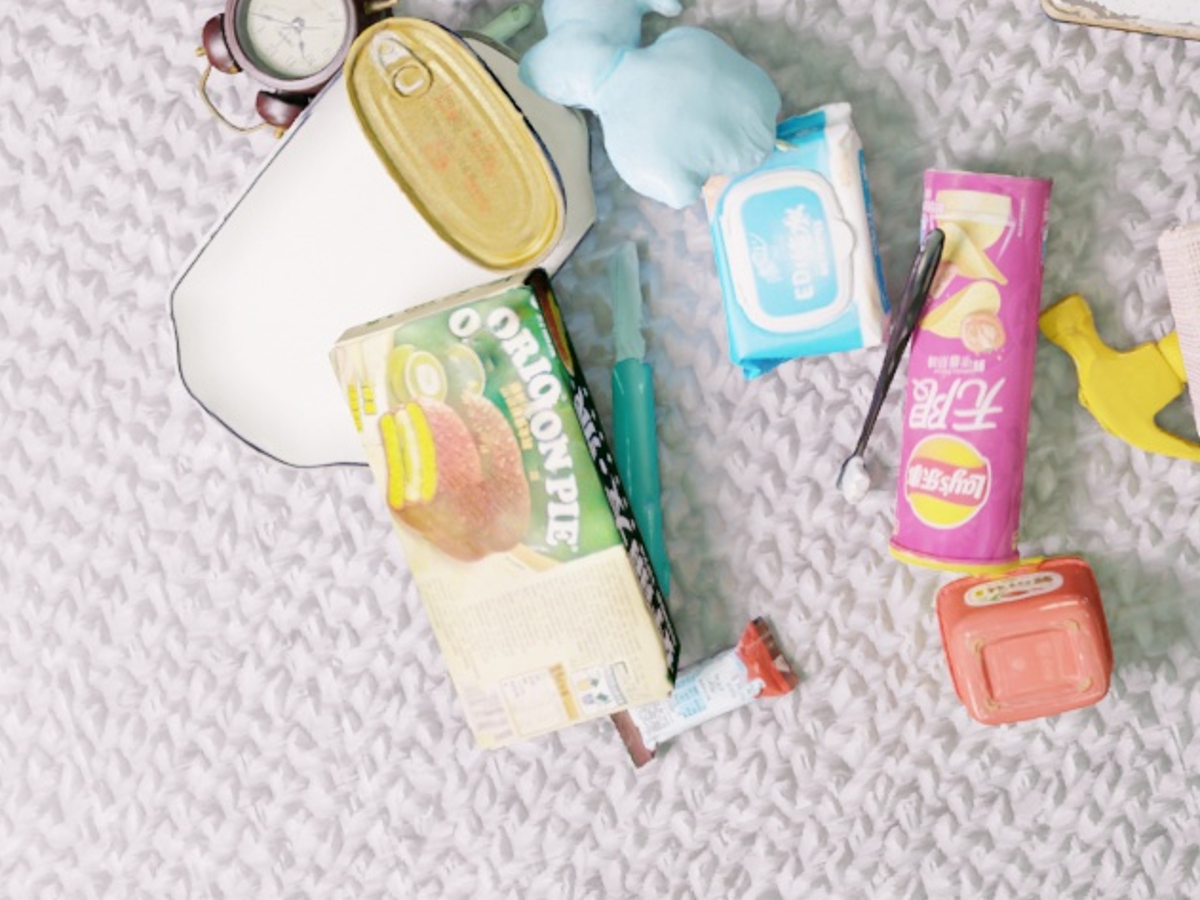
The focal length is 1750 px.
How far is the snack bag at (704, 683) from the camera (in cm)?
97.9
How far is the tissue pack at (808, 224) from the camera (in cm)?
94.5
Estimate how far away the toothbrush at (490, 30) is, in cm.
98.0
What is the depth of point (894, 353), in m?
0.921
